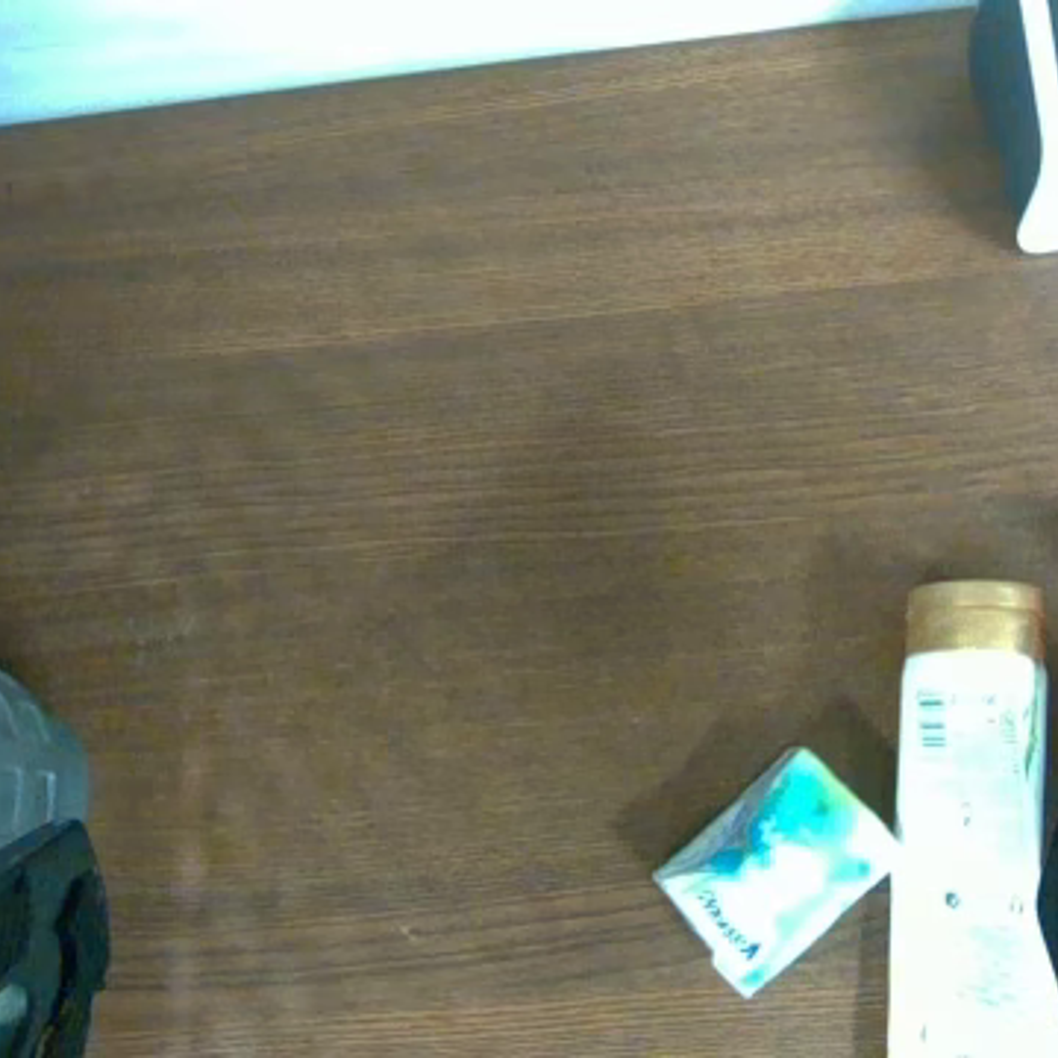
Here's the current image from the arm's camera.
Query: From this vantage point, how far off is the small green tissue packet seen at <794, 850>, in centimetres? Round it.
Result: About 33 centimetres.
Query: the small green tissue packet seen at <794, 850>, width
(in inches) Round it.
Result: About 2 inches.
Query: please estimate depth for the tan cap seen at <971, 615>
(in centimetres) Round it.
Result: About 35 centimetres.
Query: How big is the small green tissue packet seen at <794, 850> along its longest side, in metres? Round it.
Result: About 0.07 metres.
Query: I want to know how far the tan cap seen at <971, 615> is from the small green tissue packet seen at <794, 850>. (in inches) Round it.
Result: About 4 inches.
